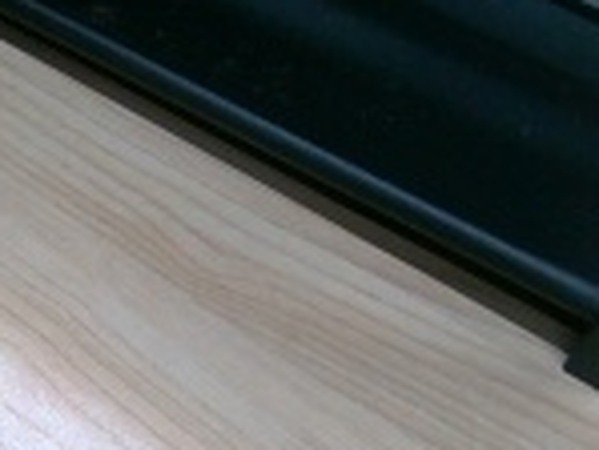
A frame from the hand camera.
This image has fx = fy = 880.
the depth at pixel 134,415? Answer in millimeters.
213 millimeters
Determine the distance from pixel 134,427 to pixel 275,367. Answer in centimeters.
4.8 centimeters
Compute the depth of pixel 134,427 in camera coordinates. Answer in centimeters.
21.0 centimeters
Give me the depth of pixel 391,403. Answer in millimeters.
246 millimeters
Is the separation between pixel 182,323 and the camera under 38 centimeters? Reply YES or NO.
YES
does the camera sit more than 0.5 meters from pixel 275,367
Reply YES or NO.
NO
